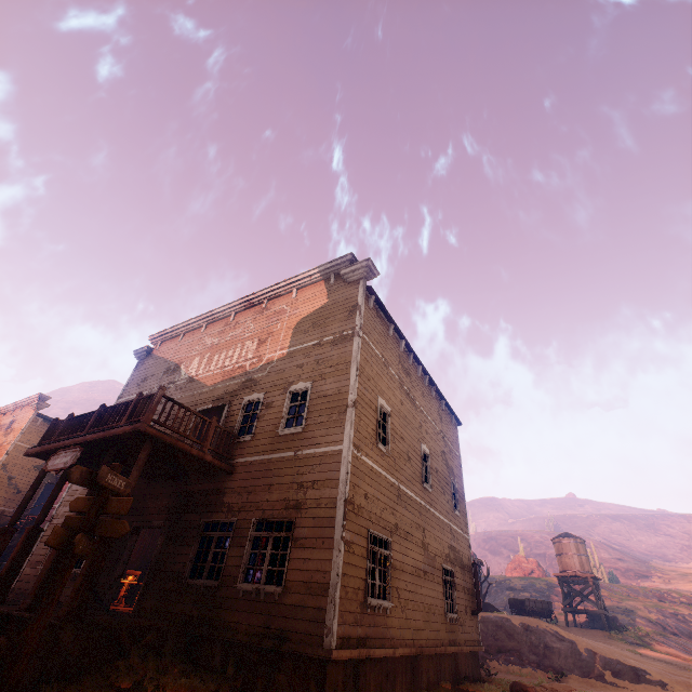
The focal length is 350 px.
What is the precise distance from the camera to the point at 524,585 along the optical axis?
4147 centimetres

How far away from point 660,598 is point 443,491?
46.8 meters

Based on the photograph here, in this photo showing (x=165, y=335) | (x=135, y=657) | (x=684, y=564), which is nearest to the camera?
(x=135, y=657)

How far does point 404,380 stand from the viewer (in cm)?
1426

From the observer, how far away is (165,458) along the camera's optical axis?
34.9 feet

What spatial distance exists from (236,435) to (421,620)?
781 centimetres

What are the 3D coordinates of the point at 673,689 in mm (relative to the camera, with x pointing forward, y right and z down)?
(14594, 13796, 14480)

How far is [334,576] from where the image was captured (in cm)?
727

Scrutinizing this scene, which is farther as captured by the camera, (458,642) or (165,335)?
(165,335)

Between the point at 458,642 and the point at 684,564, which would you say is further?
the point at 684,564

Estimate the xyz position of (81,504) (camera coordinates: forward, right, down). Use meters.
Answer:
(6.20, -4.74, 2.84)

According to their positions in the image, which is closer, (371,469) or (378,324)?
(371,469)

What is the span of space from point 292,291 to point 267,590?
10739mm

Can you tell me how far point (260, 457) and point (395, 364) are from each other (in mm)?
6162

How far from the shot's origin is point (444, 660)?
11.3 metres

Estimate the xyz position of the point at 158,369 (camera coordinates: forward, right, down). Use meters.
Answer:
(17.33, -9.40, 1.16)

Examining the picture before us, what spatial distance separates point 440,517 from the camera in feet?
45.7

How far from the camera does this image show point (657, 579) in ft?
189

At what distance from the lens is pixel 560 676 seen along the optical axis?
612 inches

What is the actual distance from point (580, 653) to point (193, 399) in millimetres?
22323

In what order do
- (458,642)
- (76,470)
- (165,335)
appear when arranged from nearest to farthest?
(76,470), (458,642), (165,335)

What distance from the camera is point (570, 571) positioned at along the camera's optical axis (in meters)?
28.3

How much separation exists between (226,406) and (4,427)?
90.5ft
